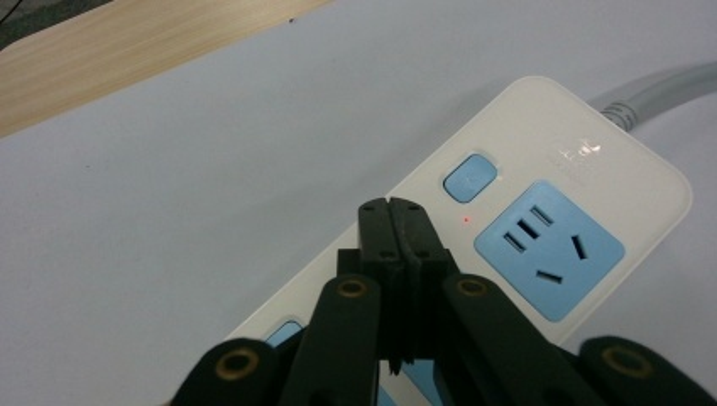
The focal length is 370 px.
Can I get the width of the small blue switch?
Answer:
around 0.012 meters
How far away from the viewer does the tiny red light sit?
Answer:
around 0.121 meters
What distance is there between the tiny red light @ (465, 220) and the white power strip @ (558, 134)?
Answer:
around 0.045 meters
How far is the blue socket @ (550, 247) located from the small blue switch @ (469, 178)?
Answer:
around 0.034 meters
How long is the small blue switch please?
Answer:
around 0.018 meters
